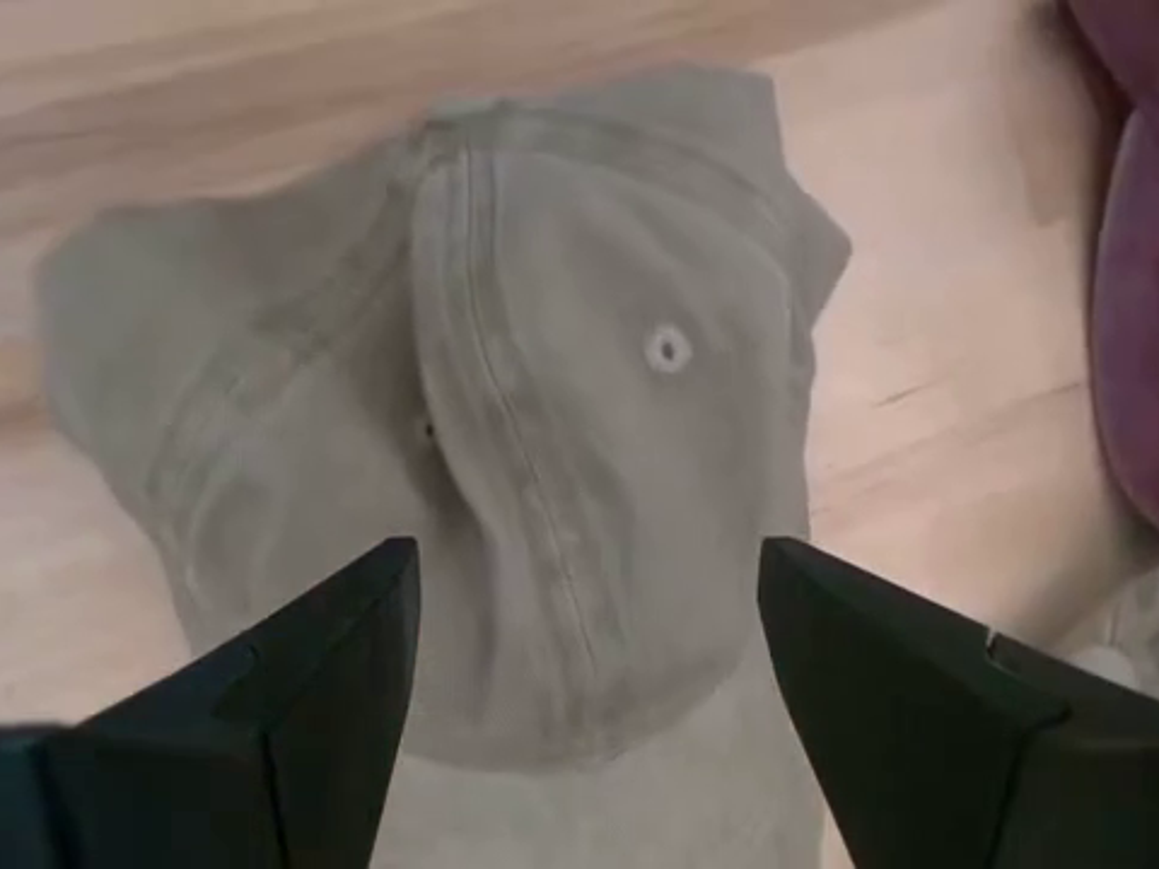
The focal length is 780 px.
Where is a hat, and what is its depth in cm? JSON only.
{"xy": [457, 348], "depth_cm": 15.1}
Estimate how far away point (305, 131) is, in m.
0.180
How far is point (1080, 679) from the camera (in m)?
0.065
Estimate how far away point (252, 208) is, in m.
0.178
